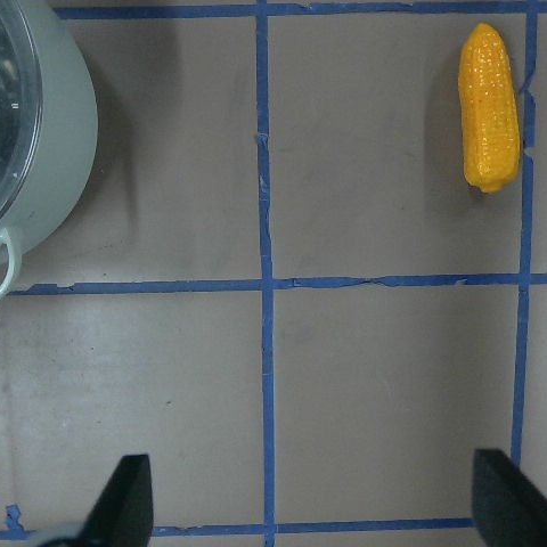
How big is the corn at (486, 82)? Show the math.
True size ≈ 13.9 cm
Endpoints: (483, 23), (494, 191)
Size in the image = sqrt((494 - 483)^2 + (191 - 23)^2) = 168 px
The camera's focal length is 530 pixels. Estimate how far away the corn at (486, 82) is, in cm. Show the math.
Depth = focal length * true size / size in the image = 530 * 13.9 / 168 = 43.9 cm
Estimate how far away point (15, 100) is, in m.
0.421
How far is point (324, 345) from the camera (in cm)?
48.5
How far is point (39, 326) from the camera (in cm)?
47.8
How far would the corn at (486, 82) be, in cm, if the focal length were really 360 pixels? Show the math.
Depth = focal length * true size / size in the image = 360 * 13.9 / 168 = 29.8 cm
